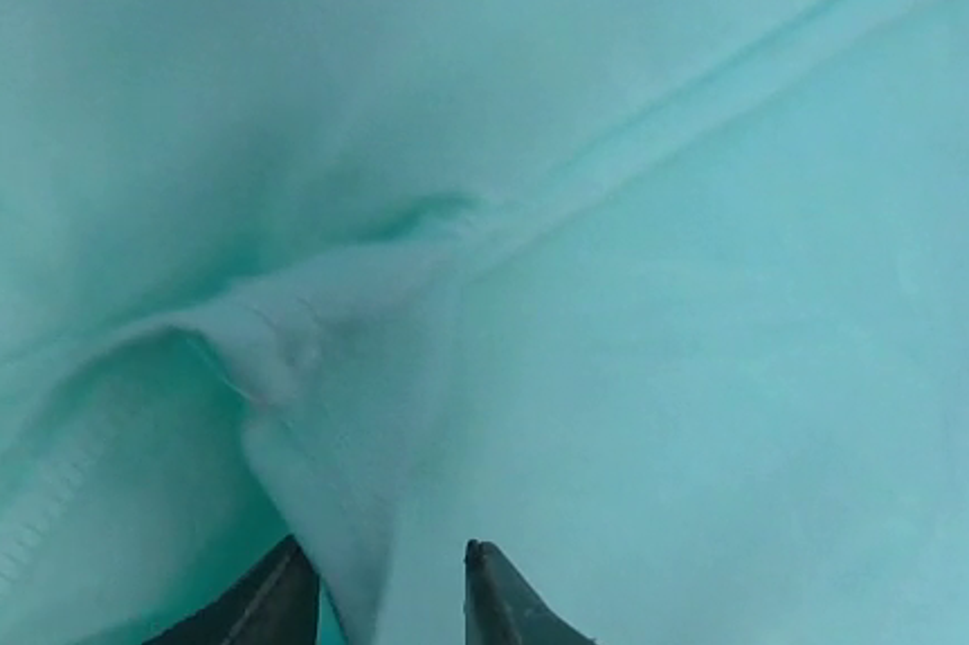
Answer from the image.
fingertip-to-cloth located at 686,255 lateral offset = right: 2.4 inches
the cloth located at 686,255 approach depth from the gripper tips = 2.9 inches
